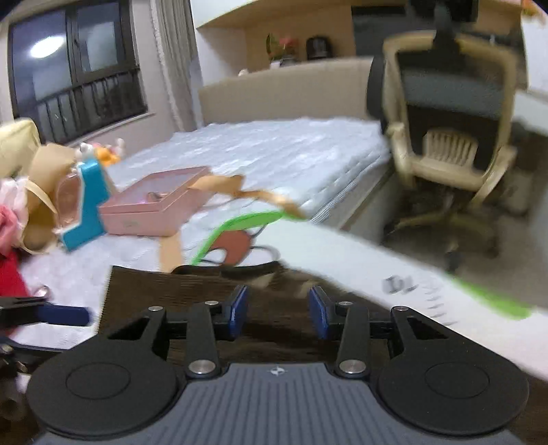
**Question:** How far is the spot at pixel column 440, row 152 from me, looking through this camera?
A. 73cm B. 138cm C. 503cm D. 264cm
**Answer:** A. 73cm

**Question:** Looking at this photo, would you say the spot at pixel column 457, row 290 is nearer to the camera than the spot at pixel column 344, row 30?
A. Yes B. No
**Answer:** A. Yes

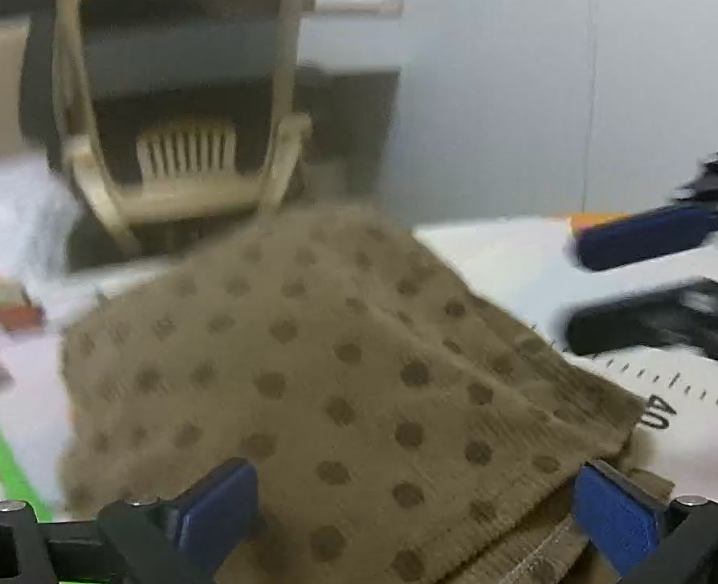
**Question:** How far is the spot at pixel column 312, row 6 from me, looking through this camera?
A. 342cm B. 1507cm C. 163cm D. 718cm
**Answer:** C. 163cm

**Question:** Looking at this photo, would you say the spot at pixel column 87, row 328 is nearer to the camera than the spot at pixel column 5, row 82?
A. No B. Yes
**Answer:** B. Yes

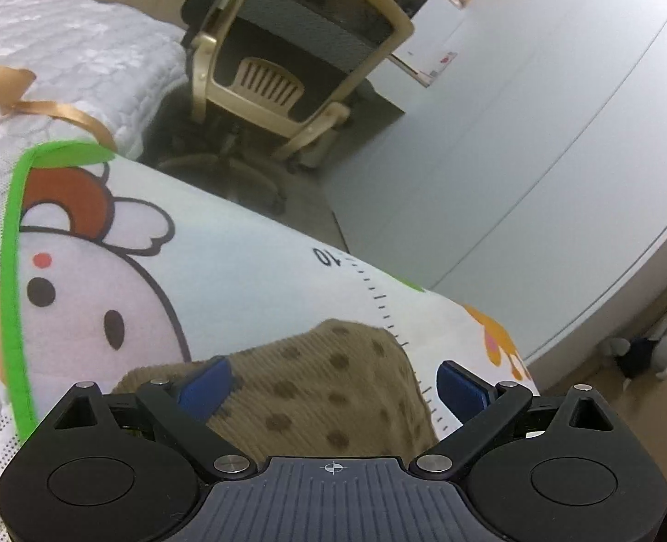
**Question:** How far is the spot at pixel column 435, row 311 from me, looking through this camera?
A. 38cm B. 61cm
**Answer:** A. 38cm

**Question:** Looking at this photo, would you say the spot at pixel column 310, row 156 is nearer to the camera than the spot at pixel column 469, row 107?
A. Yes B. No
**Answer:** B. No

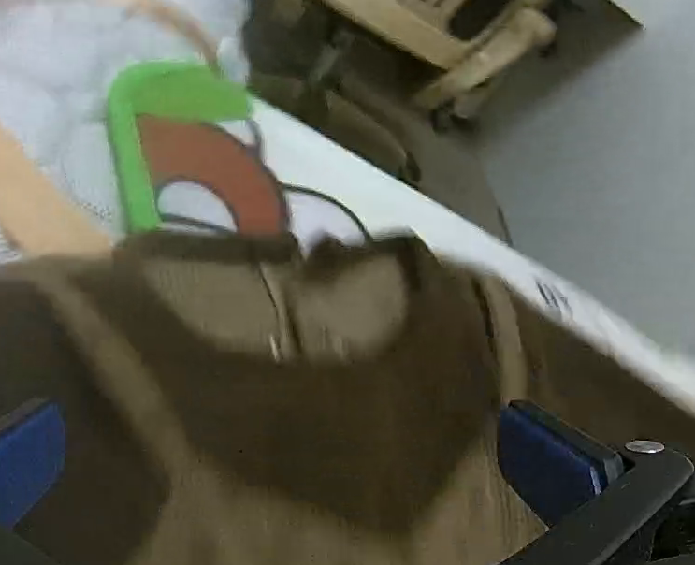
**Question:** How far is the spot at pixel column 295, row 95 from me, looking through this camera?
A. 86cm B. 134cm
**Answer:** B. 134cm

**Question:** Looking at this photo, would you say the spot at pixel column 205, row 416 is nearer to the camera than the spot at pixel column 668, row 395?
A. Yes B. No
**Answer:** A. Yes

